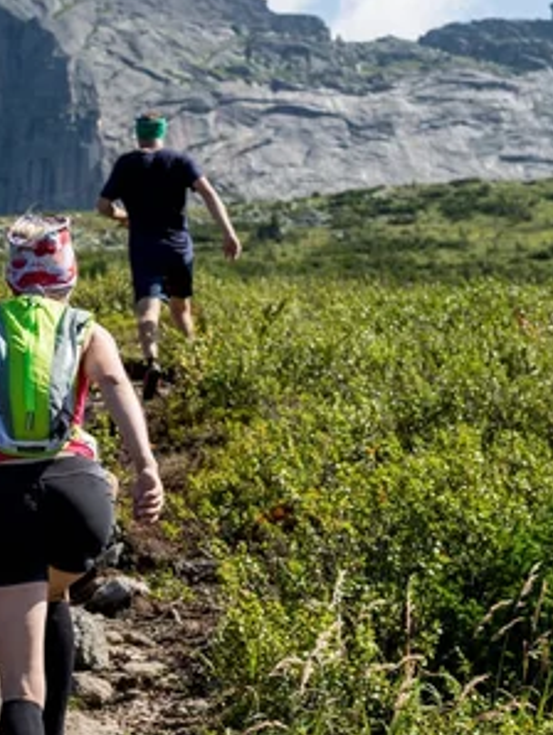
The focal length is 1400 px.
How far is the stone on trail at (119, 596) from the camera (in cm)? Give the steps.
Edge pixels: (90, 595), (145, 595)
Real size ≈ 30.1 cm
Size in the image = 145 - 90 = 55 px
Depth = focal length × real size / size in the image = 1400 × 30.1 / 55 = 766.2 cm
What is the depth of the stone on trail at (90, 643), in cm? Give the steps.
Edge pixels: (81, 608), (85, 671)
Real size ≈ 30.4 cm
Size in the image = √((85 - 81)² + (671 - 608)²) = 63 px
Depth = focal length × real size / size in the image = 1400 × 30.4 / 63 = 675.6 cm
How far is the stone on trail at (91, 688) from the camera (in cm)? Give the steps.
Edge pixels: (72, 691), (114, 691)
Real size ≈ 19.2 cm
Size in the image = 114 - 72 = 42 px
Depth = focal length × real size / size in the image = 1400 × 19.2 / 42 = 640.0 cm
